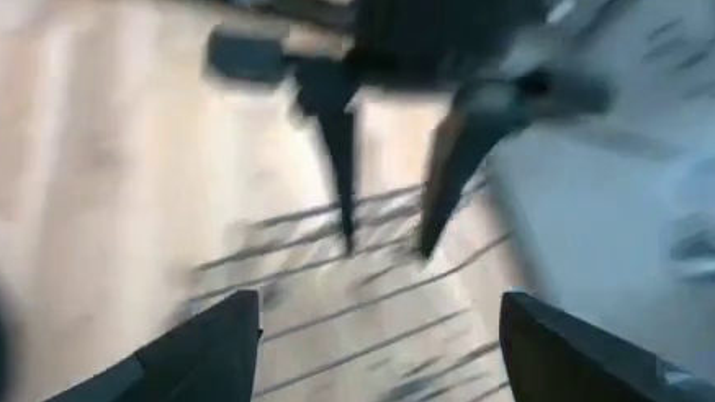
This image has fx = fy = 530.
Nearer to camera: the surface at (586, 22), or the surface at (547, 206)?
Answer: the surface at (547, 206)
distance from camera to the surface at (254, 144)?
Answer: 0.58 meters
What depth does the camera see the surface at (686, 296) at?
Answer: 2.25 meters
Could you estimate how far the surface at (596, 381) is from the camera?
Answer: 0.07 meters
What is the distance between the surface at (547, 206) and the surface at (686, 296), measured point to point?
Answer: 0.73 meters
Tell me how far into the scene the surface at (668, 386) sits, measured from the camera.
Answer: 0.07 meters
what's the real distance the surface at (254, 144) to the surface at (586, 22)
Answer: 3.18 meters
